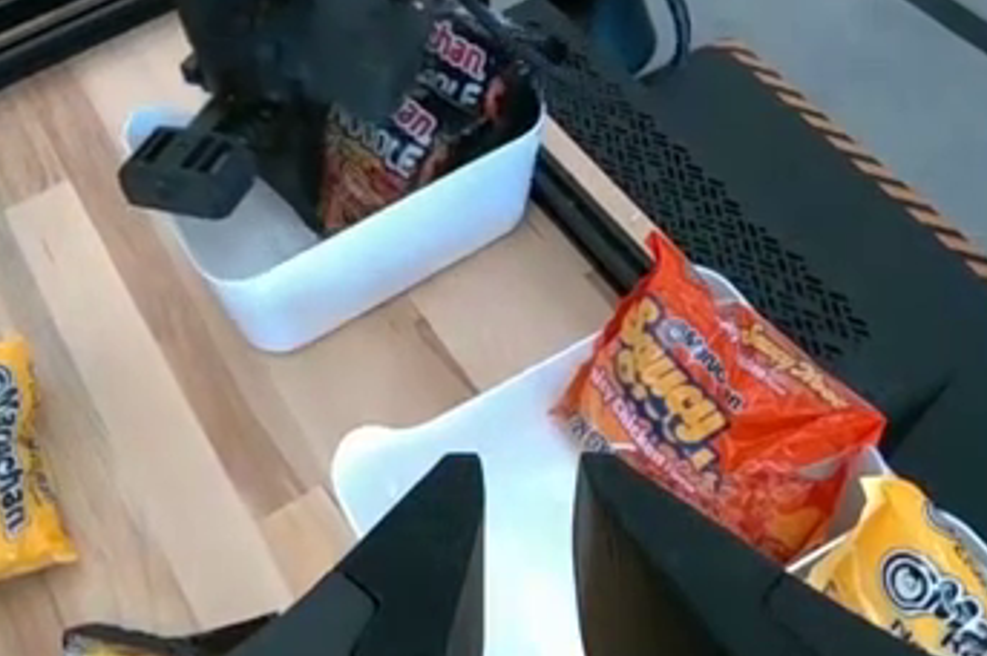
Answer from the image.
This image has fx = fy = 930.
<question>If I wanted my jaws lined up with the white rectangular plastic bin seen at <346, 243>, how far would I slide sideways? Use centimeters. Return JSON. Use signs: + is right.</question>
<answer>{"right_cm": -5.9}</answer>
<question>Forward distance along the gripper's pointing direction, fingertips to the white rectangular plastic bin seen at <346, 243>? Use centimeters. Return JSON.</question>
<answer>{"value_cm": 35.3}</answer>
